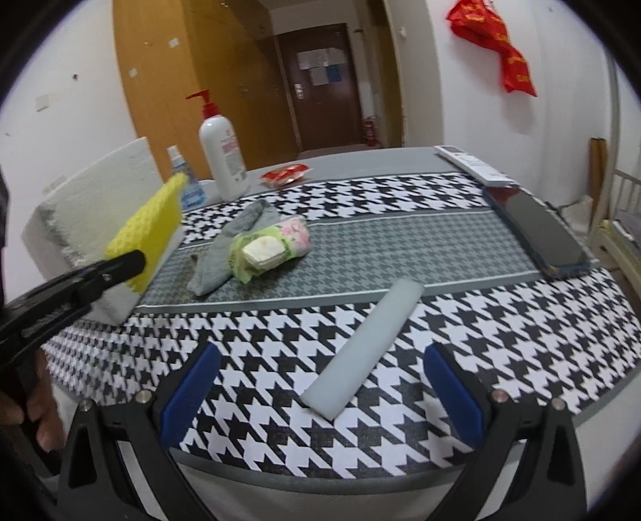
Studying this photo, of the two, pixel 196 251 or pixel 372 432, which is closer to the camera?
pixel 372 432

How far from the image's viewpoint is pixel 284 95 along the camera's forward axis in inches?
110.41

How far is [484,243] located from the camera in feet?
0.64

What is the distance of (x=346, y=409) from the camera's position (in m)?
0.12

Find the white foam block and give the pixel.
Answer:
(88, 216)

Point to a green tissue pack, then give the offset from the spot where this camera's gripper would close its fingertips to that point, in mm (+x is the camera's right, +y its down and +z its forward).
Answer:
(268,249), offset (-42, -55, 62)

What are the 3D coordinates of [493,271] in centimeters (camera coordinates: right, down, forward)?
(14.3, -0.1, 16.8)

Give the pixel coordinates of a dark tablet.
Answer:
(537,232)

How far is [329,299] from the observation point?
182 mm

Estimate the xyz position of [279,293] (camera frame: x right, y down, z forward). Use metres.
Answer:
(-0.033, 0.017, 0.196)

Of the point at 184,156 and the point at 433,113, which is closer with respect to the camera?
the point at 433,113

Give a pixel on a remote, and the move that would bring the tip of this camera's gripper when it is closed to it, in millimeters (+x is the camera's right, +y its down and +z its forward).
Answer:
[471, 162], offset (240, -214, 181)

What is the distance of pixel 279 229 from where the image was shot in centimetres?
20.8

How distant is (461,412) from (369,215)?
225 mm

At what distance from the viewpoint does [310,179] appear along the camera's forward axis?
38.4 cm

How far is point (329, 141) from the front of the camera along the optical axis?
3446 mm

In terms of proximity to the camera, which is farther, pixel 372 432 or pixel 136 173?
pixel 136 173

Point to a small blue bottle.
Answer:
(186, 184)

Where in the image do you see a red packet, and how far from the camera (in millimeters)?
[287, 174], 362 millimeters

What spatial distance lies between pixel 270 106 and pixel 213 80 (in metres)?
1.29

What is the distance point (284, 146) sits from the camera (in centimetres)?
270.9

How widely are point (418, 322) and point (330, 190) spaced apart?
239mm

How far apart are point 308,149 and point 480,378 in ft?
13.12
